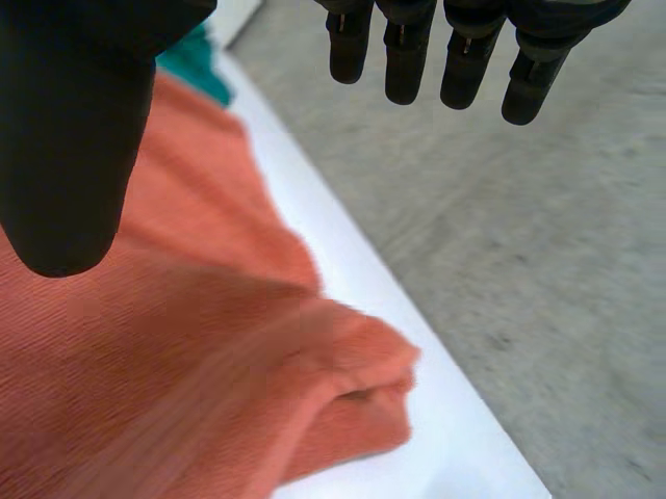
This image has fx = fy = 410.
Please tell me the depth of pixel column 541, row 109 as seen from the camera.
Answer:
Roughly 57.4 cm from the viewpoint.
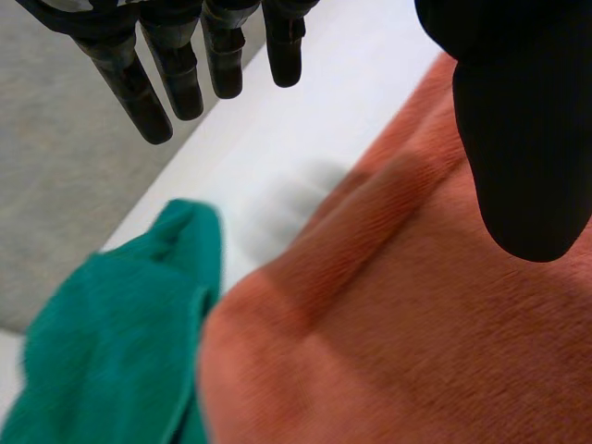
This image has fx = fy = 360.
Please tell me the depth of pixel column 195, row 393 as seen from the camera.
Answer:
Roughly 21.5 cm from the viewpoint.
